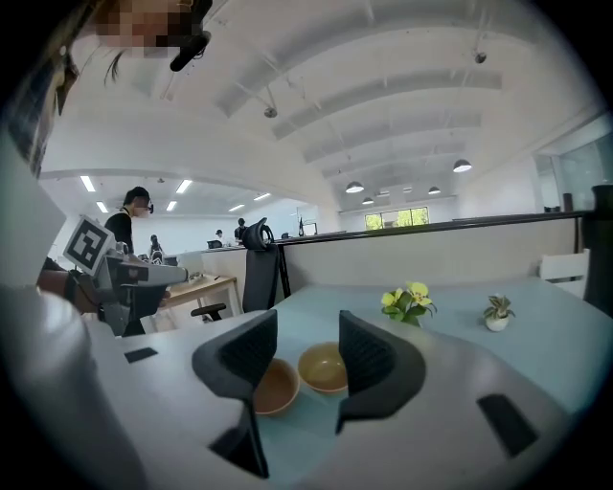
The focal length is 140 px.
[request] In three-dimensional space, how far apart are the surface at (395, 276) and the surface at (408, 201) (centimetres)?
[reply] I'd say 550.2 centimetres.
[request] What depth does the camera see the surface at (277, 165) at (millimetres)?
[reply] I'd estimate 3457 millimetres.
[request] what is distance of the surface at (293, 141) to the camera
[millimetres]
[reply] Its depth is about 3487 millimetres.
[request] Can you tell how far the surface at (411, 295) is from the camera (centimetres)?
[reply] Somewhere near 23.4 centimetres.
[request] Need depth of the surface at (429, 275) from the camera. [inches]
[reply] Somewhere near 19.3 inches.
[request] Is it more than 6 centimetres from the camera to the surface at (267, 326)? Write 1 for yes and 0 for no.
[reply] 1
